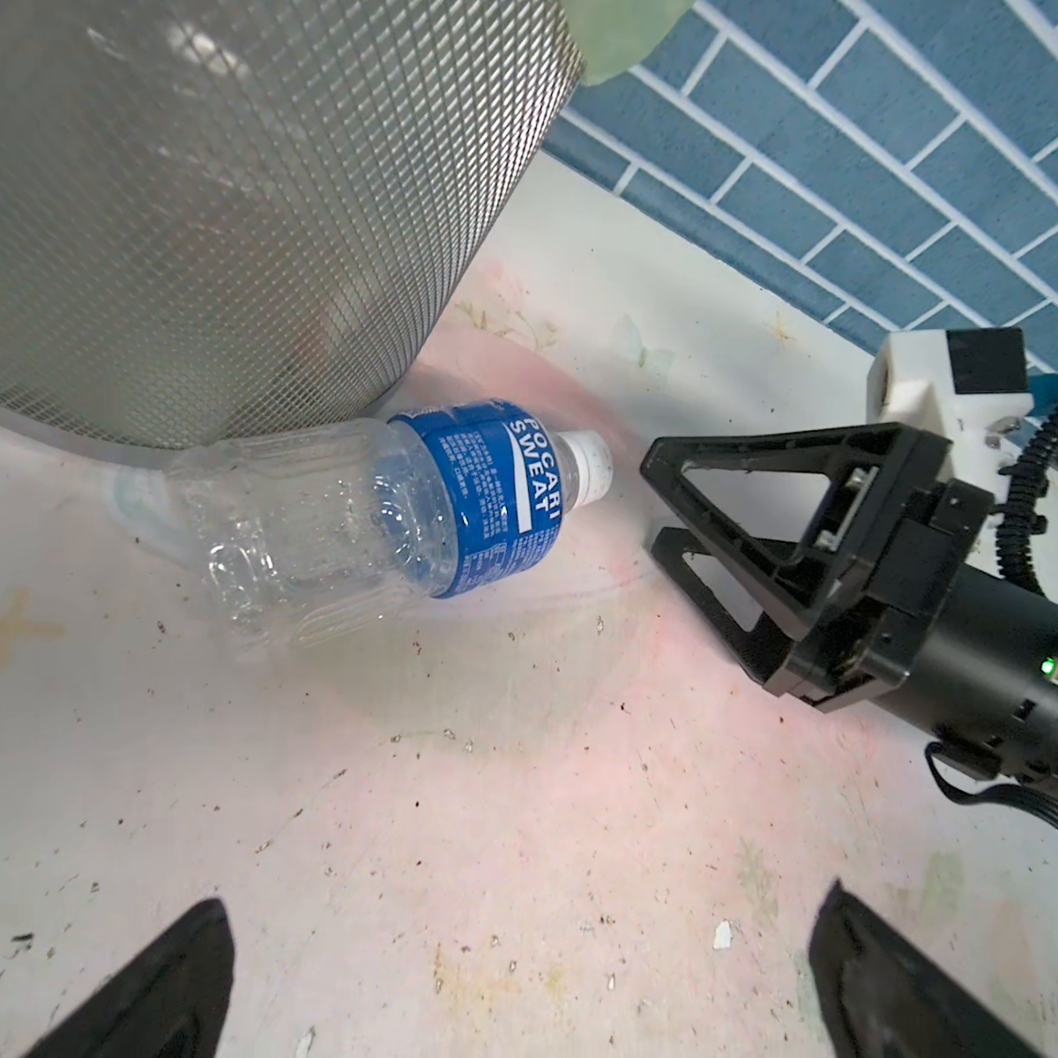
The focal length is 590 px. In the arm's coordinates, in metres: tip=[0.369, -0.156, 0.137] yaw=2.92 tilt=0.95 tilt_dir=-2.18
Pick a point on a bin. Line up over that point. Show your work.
Bin: at (108, 210)
Going straight down, the gripper lands at: (332, 880)
Gap right in the picture ≈ -0.082 m
Gap up in the picture ≈ 0.121 m
Picture right, in the arm's axes = (cos(yaw), sin(yaw)) = (cos(2.92), sin(2.92)) = (-0.976, 0.220)
Picture up, in the arm's axes = (-sin(yaw), cos(yaw)) = (-0.220, -0.976)
Move = gap right × picture right + gap up × picture up = -0.082 × (-0.976, 0.220) + 0.121 × (-0.220, -0.976) = (0.053, -0.136) m
New position = tip + move = (0.369, -0.156) + (0.053, -0.136) = (0.422, -0.292) m
Distance to move = √(0.053² + (-0.136)²) = 0.146 m
Lined up already (within 0.02 m)? 0.146 ≥ 0.02, so no
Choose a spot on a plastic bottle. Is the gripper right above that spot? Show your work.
Plastic bottle: at (393, 523)
Going straight down, the gripper lands at: (332, 880)
Gap right in the picture ≈ -0.005 m (measured parallel to the ground, though from here the point appears right of the landing spot)
Gap up in the picture ≈ 0.096 m
Picture right, in the arm's axes = (cos(yaw), sin(yaw)) = (cos(2.92), sin(2.92)) = (-0.976, 0.220)
Picture up, in the arm's axes = (-sin(yaw), cos(yaw)) = (-0.220, -0.976)
Move = gap right × picture right + gap up × picture up = -0.005 × (-0.976, 0.220) + 0.096 × (-0.220, -0.976) = (-0.016, -0.095) m
New position = tip + move = (0.369, -0.156) + (-0.016, -0.095) = (0.353, -0.251) m
Distance to move = √((-0.016)² + (-0.095)²) = 0.096 m
Lined up (within 0.02 m)? 0.096 ≥ 0.02, so no
